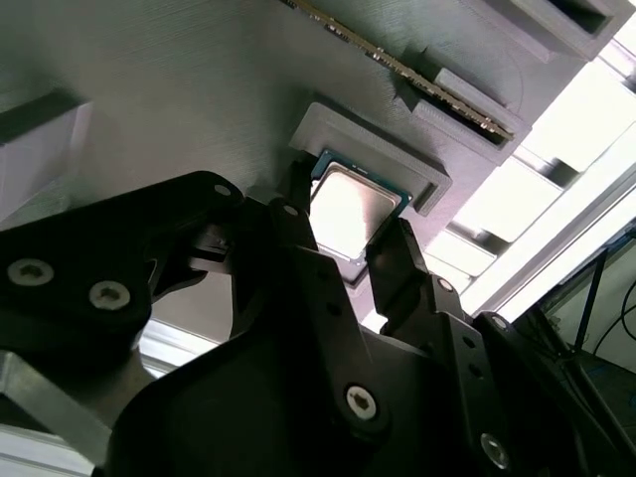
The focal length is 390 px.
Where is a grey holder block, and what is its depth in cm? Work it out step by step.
Location: (325, 128)
Edges: (302, 120), (444, 194)
Apparent span = √((444 − 302)² + (194 − 120)²) = 160 px
Real span ≈ 5.8 cm
Distance = focal length × real span ÷ apparent span = 390 × 5.8 ÷ 160 = 14.1 cm
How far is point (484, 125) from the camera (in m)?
0.116
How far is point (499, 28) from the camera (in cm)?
12.3
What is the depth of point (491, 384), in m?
0.083
